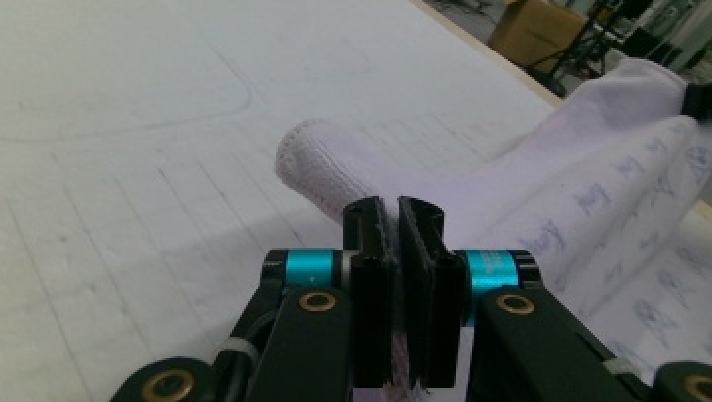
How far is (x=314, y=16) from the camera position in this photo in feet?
1.33

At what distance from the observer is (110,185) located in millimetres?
185

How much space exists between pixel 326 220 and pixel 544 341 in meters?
0.16

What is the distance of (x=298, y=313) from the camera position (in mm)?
69

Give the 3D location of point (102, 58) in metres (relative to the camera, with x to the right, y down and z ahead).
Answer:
(-0.147, -0.083, 0.247)

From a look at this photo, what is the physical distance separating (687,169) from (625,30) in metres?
3.19

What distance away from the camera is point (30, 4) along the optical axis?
10.22 inches

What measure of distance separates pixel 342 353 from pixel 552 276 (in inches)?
6.83

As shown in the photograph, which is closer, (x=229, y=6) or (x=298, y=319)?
(x=298, y=319)

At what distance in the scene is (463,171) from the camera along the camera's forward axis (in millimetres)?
301

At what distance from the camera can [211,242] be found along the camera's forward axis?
183 millimetres

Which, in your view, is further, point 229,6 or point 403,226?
point 229,6

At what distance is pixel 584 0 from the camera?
3.50 m

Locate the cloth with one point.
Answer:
(599, 193)

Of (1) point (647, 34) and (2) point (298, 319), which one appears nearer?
(2) point (298, 319)

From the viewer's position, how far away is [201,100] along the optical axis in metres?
0.25

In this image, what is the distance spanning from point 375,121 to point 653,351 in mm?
215

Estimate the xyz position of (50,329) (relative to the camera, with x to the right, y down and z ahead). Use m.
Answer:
(-0.099, 0.042, 0.135)
